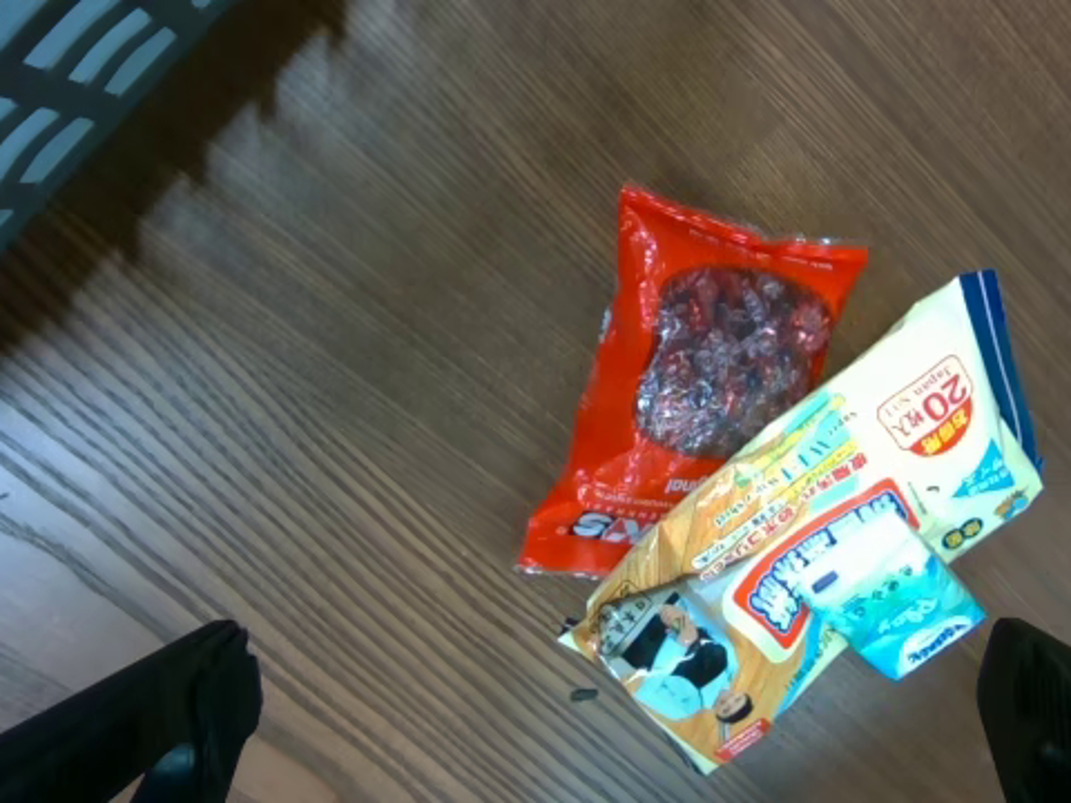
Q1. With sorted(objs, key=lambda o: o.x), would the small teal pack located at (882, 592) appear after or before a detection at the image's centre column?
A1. after

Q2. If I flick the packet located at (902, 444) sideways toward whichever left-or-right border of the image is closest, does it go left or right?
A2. right

